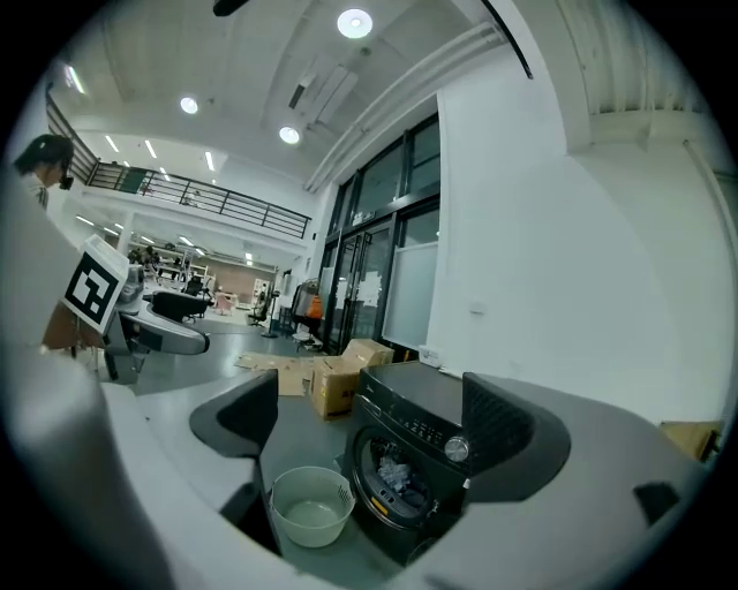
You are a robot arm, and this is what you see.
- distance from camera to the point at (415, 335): 1889 mm
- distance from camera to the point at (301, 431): 1128 mm
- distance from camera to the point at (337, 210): 4367 mm
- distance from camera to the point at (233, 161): 3459 mm
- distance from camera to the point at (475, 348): 1074 mm
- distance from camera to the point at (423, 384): 631 mm
